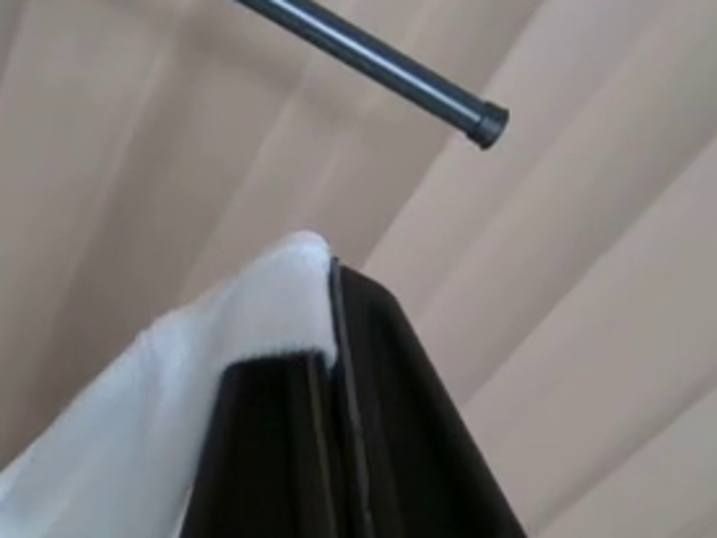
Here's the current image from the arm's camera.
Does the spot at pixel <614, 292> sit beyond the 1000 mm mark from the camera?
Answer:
No
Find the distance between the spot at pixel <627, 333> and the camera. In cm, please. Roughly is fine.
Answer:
88 cm
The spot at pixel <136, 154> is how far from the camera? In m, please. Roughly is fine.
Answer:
0.85 m
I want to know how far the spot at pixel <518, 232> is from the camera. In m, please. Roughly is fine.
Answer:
0.82 m
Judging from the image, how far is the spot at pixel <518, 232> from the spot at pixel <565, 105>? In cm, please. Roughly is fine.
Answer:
13 cm
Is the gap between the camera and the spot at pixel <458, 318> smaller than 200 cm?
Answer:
Yes
